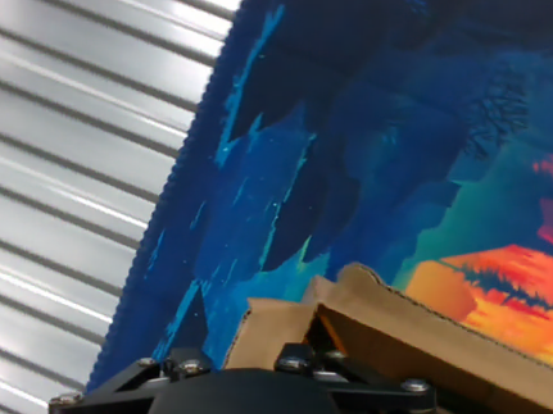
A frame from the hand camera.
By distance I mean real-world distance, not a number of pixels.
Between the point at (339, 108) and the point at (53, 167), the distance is 23.6 cm.
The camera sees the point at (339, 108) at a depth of 46.3 cm.
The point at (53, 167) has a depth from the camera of 46.5 cm.
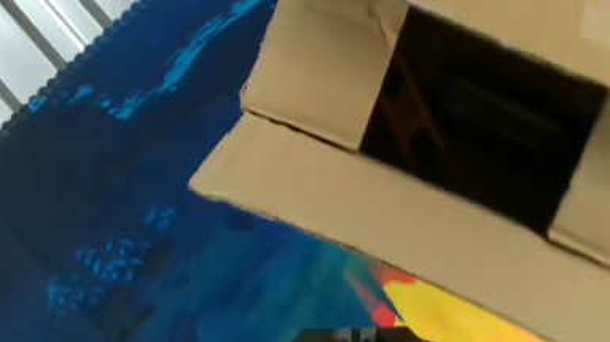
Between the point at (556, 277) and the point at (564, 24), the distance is 10.5 cm.
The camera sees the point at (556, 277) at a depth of 29.5 cm.
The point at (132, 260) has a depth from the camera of 47.5 cm.
